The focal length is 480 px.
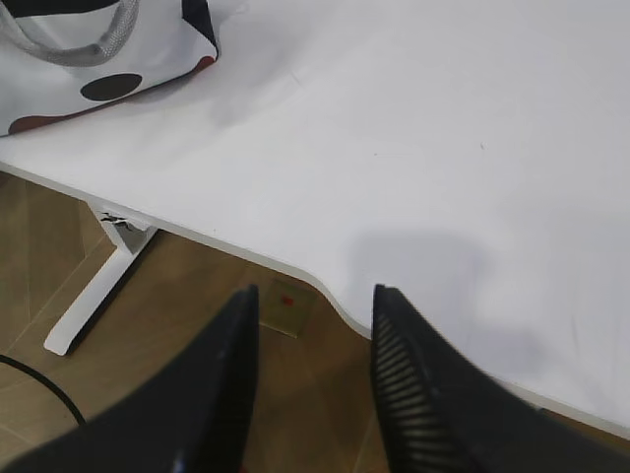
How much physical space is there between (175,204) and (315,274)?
0.132 m

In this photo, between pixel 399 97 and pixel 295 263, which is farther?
pixel 399 97

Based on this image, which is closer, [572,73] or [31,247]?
[572,73]

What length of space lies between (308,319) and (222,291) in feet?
0.810

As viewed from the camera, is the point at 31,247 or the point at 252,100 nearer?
the point at 252,100

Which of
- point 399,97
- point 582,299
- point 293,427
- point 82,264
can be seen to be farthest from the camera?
point 82,264

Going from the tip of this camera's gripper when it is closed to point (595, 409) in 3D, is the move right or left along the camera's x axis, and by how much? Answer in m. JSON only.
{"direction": "right", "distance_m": 0.166}

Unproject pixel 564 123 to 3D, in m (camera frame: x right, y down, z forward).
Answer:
(0.222, -0.085, 0.437)

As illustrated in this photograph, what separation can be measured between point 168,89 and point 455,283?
0.333 metres

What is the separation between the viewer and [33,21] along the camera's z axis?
0.369 meters

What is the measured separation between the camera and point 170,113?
461 mm

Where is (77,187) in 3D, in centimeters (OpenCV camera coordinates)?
(-20.3, -2.6, 41.1)

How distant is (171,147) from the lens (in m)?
0.434

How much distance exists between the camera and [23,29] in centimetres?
36.7

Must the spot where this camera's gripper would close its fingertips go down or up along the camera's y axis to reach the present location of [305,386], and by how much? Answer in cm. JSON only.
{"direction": "down", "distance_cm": 36.0}

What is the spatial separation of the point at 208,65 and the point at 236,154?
136 mm

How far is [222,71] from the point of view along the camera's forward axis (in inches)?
19.61

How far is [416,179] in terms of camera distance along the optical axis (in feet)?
1.316

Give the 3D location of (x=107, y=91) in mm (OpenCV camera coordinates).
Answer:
(-191, -116, 444)

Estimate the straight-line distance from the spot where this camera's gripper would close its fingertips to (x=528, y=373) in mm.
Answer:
235

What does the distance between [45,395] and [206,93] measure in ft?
3.266

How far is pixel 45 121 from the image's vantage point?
452mm

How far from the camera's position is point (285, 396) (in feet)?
3.612

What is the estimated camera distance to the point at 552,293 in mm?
336

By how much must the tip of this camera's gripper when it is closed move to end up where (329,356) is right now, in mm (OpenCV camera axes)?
(30, 302, 1030)

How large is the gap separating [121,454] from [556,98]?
1.614ft

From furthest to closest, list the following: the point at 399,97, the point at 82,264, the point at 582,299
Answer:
the point at 82,264
the point at 399,97
the point at 582,299
